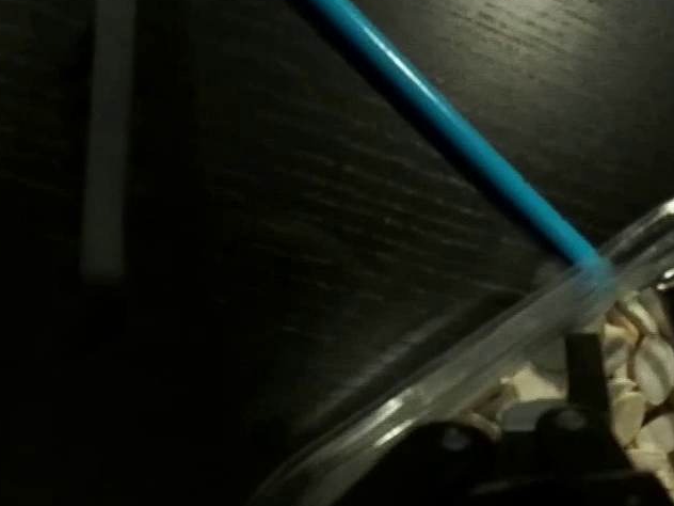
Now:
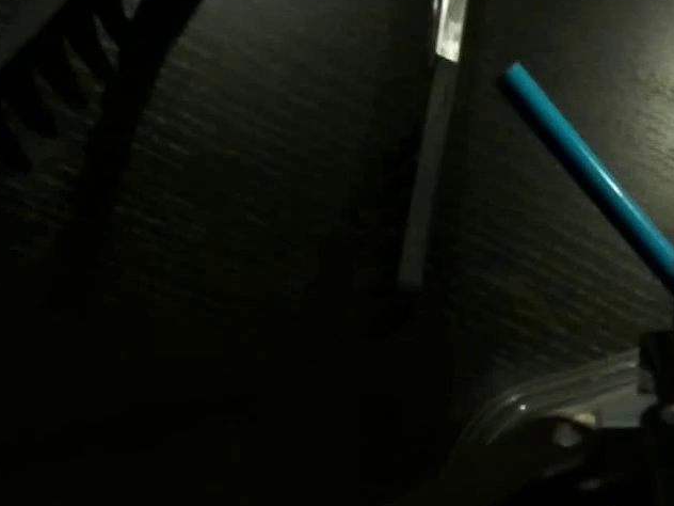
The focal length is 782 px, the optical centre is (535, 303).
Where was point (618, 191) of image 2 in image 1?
[417, 80]
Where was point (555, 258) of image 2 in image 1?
[346, 181]
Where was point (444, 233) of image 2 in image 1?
[180, 168]
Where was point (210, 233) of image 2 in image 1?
out of view
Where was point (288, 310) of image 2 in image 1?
out of view
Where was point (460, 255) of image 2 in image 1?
[210, 196]
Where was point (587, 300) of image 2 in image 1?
[398, 230]
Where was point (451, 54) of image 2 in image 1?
out of view
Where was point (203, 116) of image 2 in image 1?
out of view
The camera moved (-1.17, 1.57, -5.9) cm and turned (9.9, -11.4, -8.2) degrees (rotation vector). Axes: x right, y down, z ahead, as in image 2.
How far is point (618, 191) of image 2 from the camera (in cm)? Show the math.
Match in image 1: (417, 80)
Lens distortion: small
Without the rotation = (417, 80) rotated by (-9.9, 11.4, 8.2) degrees = (597, 219)
Disparity in y = 219 - 191 = 28 px
Pixels from centre = 219 - 303 = -84 px
Depth = (focal length · move down - pixels from centre · move ahead) / disparity = (782 · 1.57 - (-84) · (-5.9)) / 28 = (1227.74 - 495.6) / 28 = 732.14 / 28 = 26.1 cm
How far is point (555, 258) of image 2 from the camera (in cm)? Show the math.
Match in image 1: (346, 181)
Lens distortion: small
Without the rotation = (346, 181) rotated by (-9.9, 11.4, 8.2) degrees = (515, 305)
Disparity in y = 305 - 258 = 47 px
Pixels from centre = 305 - 303 = 2 px
Depth = (focal length · move down - pixels from centre · move ahead) / disparity = (782 · 1.57 - 2 · (-5.9)) / 47 = (1227.74 - (-11.8)) / 47 = 1239.54 / 47 = 26.4 cm
